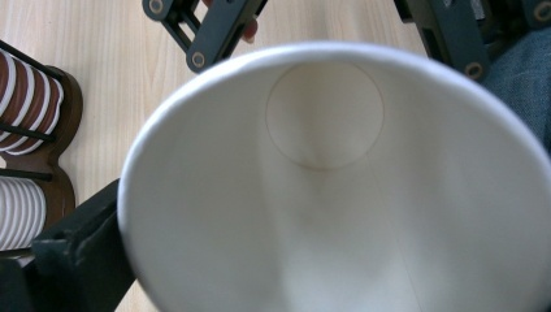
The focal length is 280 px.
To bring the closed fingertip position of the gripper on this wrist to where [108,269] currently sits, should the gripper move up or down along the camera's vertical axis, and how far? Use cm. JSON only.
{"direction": "down", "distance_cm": 1.8}

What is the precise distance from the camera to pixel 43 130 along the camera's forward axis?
25.9 cm

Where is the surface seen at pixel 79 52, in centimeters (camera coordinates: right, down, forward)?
(-21.0, -11.2, 30.0)

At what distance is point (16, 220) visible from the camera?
0.755 feet

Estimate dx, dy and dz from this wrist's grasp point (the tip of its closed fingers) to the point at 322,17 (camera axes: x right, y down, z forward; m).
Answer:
(0.030, -0.123, 0.119)

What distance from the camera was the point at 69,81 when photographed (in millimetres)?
280

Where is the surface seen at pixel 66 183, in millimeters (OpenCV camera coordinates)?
(-196, 26, 263)

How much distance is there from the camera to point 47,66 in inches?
11.07

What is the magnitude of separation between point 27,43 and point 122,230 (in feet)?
1.30

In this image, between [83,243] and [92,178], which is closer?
[83,243]

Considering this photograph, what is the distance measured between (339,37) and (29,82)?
10.62 inches

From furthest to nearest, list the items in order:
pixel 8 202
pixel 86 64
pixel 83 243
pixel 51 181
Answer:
pixel 86 64
pixel 51 181
pixel 8 202
pixel 83 243

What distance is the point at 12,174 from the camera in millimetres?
231

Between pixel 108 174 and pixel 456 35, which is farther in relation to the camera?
pixel 108 174

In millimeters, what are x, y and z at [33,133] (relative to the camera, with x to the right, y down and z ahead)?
(-217, -21, 250)

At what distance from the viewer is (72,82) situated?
28.2 cm

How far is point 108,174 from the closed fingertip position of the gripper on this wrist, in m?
0.22

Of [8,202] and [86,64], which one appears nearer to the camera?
[8,202]

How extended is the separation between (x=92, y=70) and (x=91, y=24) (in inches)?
2.28

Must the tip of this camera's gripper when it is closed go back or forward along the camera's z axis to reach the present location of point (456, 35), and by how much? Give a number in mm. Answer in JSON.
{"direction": "back", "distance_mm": 40}

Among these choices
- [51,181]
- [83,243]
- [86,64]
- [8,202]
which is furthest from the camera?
[86,64]

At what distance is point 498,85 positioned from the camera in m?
0.24

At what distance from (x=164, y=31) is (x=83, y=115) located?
0.382 feet

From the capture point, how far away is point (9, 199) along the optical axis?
0.755 ft

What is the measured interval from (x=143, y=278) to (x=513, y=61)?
1.026 ft

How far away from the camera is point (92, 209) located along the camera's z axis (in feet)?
0.21

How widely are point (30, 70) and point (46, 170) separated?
0.301 feet
